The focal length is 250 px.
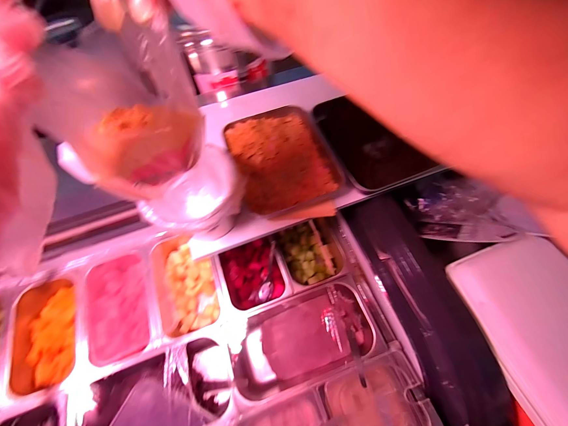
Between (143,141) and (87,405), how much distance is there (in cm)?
60.8

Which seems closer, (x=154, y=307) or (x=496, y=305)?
(x=496, y=305)

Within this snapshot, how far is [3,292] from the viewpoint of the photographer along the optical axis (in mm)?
589

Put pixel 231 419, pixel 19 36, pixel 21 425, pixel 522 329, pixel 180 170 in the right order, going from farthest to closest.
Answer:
pixel 21 425 > pixel 231 419 > pixel 522 329 > pixel 180 170 > pixel 19 36

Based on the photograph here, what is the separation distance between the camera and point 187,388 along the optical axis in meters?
0.496

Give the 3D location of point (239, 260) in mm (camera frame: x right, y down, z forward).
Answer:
(-123, 130, 679)

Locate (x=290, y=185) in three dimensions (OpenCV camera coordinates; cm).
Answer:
(1.3, -5.5, 48.8)

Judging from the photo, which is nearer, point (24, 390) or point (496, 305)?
point (496, 305)

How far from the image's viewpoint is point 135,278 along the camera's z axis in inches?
25.26

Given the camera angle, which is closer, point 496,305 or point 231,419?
point 496,305

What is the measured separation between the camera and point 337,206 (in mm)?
482

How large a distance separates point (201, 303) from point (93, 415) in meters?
0.283

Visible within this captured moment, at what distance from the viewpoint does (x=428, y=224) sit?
0.574m

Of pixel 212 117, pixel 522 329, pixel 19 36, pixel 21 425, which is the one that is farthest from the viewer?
pixel 212 117

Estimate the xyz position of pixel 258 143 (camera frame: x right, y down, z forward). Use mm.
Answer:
(-54, -147, 523)

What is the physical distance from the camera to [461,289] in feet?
1.466

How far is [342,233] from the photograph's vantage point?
2.126 ft

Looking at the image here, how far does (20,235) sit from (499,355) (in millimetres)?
605

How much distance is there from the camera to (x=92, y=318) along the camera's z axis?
582mm

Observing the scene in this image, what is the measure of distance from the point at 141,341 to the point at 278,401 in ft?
1.166

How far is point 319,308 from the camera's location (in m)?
0.584

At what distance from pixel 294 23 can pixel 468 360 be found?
53.5 cm
